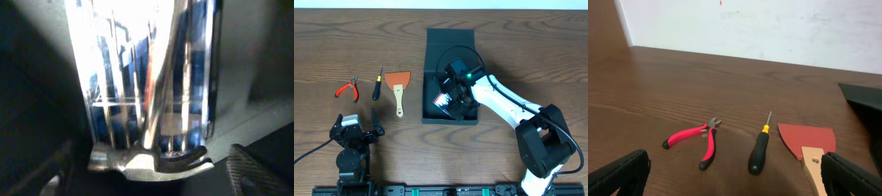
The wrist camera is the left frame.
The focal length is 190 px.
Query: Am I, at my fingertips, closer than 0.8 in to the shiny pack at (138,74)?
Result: No.
